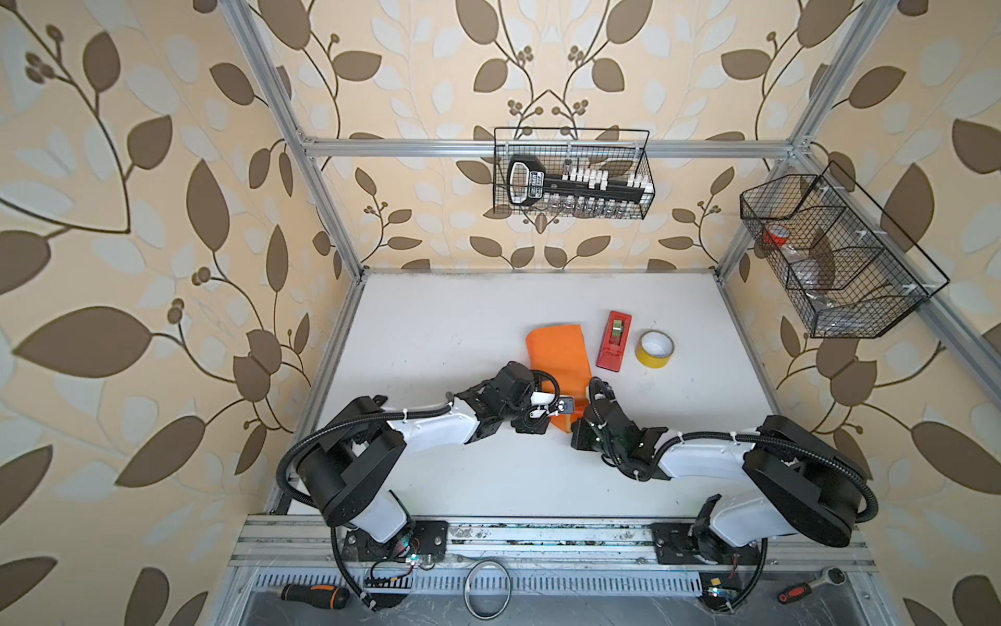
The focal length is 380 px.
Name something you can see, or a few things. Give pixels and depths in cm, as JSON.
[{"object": "metal ring", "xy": [479, 563], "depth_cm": 69.1}, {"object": "red handled ratchet wrench", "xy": [835, 577], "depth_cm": 70.6}, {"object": "red capped item in basket", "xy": [774, 233], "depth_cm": 89.1}]
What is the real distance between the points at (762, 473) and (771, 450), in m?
0.067
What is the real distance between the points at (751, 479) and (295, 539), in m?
0.833
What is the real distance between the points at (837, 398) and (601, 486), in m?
0.547
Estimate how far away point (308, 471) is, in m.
0.455
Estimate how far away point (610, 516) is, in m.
0.787
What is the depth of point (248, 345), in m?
0.788
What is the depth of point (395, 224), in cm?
112.8
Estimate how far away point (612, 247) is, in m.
1.180
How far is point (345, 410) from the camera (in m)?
0.486
